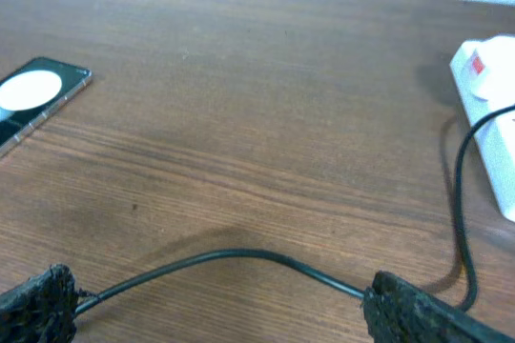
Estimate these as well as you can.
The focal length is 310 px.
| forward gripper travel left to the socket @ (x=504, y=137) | 14.3 centimeters. |
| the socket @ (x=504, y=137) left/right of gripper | Right. |
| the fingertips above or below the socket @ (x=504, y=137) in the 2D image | Below. |
